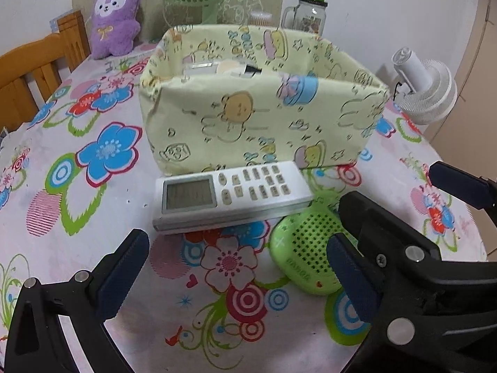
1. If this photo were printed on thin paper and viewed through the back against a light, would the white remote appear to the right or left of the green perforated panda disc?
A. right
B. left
A
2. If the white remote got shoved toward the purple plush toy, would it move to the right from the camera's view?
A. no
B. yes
A
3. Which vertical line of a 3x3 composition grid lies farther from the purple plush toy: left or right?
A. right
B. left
A
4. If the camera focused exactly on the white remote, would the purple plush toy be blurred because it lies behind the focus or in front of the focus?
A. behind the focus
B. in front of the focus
A
